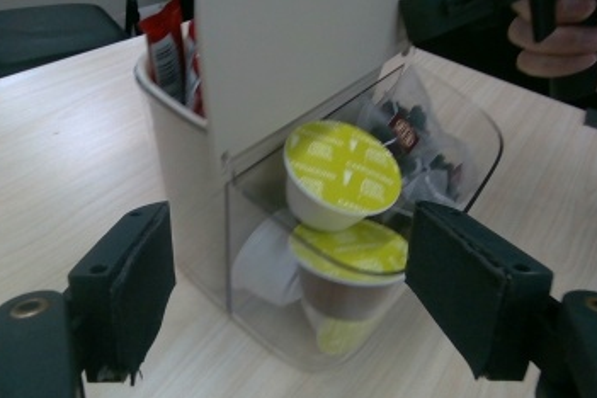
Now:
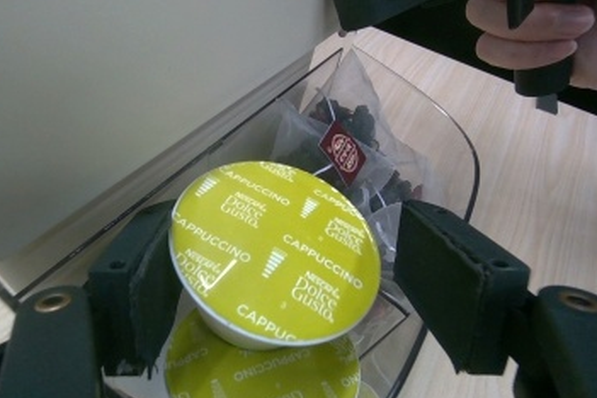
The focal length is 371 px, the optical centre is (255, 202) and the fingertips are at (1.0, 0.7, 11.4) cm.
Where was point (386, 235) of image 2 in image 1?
[433, 186]
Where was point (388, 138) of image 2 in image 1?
[436, 128]
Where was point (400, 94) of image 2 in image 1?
[455, 103]
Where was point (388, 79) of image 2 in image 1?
[446, 91]
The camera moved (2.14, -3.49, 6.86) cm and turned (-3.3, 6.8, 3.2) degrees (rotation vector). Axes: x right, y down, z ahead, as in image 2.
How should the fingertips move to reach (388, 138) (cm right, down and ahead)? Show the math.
In image 1: (436, 128)
Lens distortion: small
With the camera's turn undone = (436, 128) rotated by (3.3, -6.8, -3.2) degrees = (382, 101)
Disparity in y = 101 - 138 = -37 px
Pixels from centre = 101 - 202 = -101 px
Depth = (focal length * move down - pixels from centre * move ahead) / disparity = (371 * (-3.49) - (-101) * 6.86) / (-37) = (-1294.79 - (-692.86)) / (-37) = -601.93 / (-37) = 16.3 cm
Right of the camera = (x - centre x) * depth / focal length = (388 - 255) * 16.3 / 371 = 5.8 cm
Down from the camera = (y - centre y) * depth / focal length = (138 - 202) * 16.3 / 371 = -2.8 cm
From the fingertips = (right, down, depth) - fingertips = (5.8, -2.8, 16.3) - (1.0, 0.7, 11.4) = (4.8, -3.5, 4.9) cm
Would the fingertips close on that exact spot? no
